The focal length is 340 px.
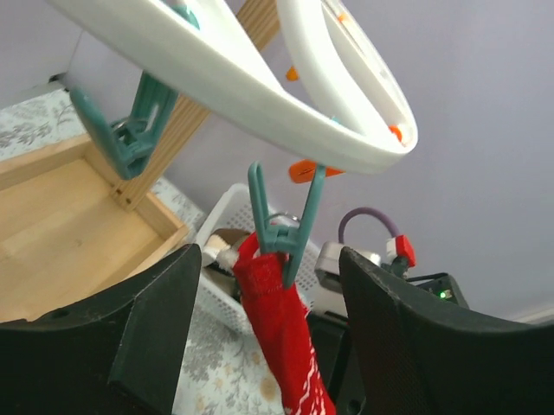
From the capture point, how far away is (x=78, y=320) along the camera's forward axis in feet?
0.221

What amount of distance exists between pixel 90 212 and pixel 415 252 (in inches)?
24.02

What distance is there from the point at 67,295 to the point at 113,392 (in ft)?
1.496

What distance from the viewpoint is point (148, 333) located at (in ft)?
0.298

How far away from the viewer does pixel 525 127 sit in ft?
1.683

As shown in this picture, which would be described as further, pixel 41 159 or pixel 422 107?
pixel 422 107

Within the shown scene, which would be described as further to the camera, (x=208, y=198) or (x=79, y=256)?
(x=208, y=198)

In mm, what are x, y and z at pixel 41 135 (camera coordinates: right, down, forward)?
(-380, -126, 559)

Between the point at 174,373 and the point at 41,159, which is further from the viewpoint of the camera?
the point at 41,159

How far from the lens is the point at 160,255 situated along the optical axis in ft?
1.738

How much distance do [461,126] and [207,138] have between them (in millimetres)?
451

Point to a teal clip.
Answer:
(281,233)

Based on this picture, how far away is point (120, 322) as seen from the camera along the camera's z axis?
0.247ft

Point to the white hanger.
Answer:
(250, 81)

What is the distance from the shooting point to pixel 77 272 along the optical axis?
0.477 metres

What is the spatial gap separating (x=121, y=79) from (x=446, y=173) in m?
0.628

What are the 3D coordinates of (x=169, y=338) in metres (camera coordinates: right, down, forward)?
(-0.032, 0.041, 0.108)

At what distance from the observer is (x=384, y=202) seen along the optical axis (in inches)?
25.43

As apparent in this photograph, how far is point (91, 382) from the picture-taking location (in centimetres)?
6.4
